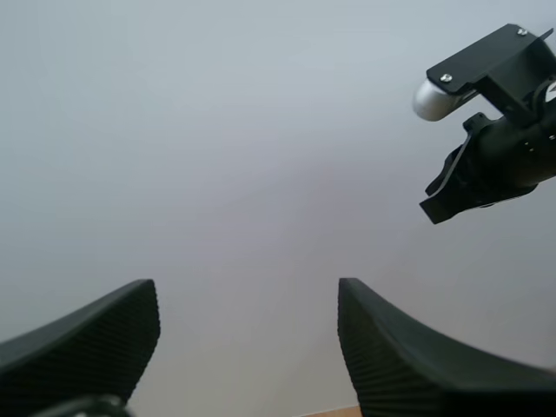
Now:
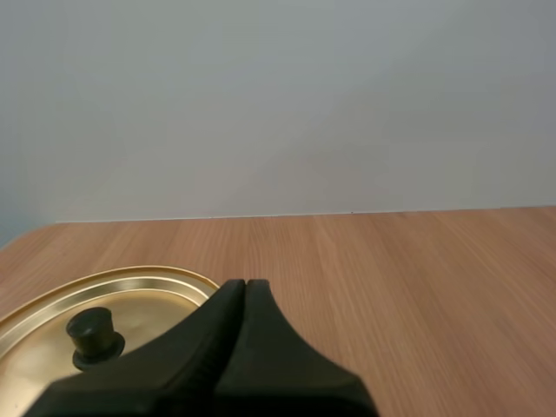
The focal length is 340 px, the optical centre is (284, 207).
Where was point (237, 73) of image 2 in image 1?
[255, 315]
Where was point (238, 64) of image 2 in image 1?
[255, 309]
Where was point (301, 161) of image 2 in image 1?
[311, 370]
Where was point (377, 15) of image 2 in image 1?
[348, 265]
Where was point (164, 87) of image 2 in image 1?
[203, 331]
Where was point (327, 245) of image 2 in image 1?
out of view
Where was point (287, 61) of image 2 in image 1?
[290, 302]
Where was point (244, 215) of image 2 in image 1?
out of view
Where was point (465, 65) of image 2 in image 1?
[420, 286]
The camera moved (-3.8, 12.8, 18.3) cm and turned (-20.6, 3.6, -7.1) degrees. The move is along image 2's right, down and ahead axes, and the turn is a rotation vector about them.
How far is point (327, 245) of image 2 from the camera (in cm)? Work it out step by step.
In image 1: out of view, so can't triangulate
Depth ≈ 43.7 cm
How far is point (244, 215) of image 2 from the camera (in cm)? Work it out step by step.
In image 1: out of view, so can't triangulate
Depth ≈ 51.3 cm
